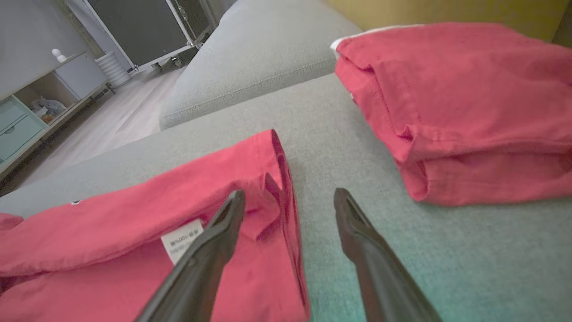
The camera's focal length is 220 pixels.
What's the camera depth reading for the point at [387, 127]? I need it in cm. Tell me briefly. Roughly 14.5 cm.
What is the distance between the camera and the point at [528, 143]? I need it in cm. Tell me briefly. About 11.2 cm.
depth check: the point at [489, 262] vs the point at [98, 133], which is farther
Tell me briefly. the point at [98, 133]
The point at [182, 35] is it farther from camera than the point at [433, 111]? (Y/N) Y
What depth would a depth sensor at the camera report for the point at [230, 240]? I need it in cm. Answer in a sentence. Its depth is about 8.5 cm.
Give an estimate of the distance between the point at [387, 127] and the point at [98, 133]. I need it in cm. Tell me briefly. About 224.5 cm, straight-line.
